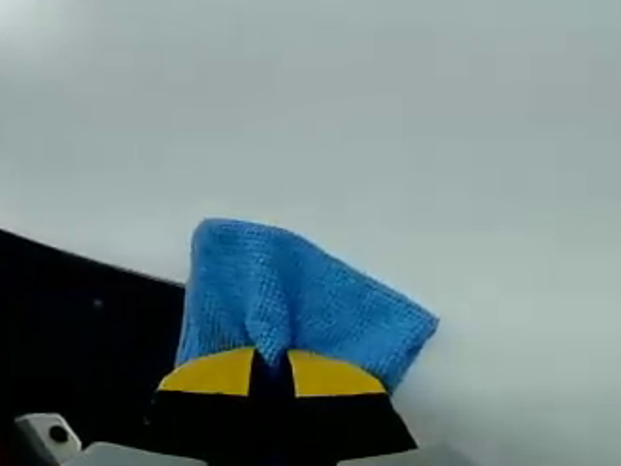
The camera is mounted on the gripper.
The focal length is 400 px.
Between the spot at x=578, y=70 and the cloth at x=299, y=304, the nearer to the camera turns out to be the cloth at x=299, y=304.
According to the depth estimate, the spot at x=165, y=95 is 0.188 m from the camera.
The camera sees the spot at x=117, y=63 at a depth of 0.204 m.
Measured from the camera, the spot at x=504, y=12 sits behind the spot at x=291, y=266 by 0.048 m.
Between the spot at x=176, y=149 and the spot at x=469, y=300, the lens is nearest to the spot at x=469, y=300.
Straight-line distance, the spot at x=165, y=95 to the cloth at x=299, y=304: 0.135 m.
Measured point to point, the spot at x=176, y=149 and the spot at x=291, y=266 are 0.088 m apart.
